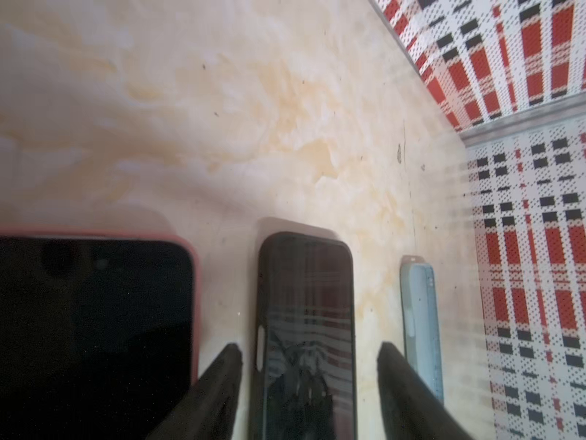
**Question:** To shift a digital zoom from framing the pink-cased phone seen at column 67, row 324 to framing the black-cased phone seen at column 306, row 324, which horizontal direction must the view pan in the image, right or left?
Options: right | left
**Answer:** right

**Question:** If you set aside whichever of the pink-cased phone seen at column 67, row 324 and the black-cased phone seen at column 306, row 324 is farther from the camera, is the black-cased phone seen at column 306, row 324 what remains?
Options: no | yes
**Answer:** no

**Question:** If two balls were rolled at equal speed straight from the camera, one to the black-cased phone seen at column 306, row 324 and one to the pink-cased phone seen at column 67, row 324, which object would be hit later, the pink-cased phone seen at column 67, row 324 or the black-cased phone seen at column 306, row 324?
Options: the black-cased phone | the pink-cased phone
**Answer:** the black-cased phone

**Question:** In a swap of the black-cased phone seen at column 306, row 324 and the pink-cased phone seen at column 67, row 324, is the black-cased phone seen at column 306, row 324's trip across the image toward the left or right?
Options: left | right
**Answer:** left

